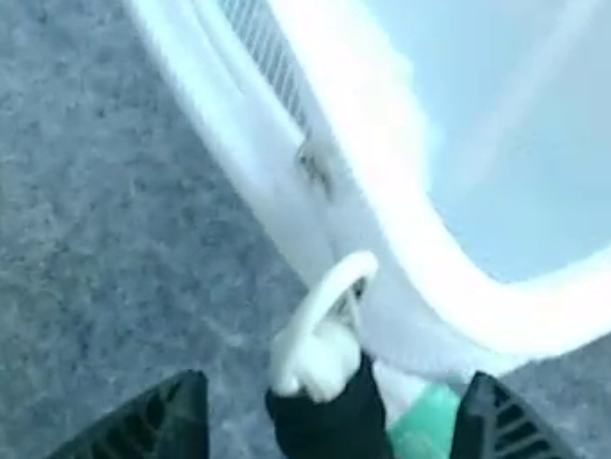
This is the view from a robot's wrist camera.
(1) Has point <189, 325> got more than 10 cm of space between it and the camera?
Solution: yes
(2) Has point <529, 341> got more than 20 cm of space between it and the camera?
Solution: no
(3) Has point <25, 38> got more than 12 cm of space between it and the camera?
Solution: yes
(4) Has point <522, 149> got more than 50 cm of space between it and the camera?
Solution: no
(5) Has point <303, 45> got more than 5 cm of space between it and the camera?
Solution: yes
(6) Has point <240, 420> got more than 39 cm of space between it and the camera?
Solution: no
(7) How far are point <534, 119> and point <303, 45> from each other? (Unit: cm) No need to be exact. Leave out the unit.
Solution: 11
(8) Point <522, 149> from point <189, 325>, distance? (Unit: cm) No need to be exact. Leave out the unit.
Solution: 10
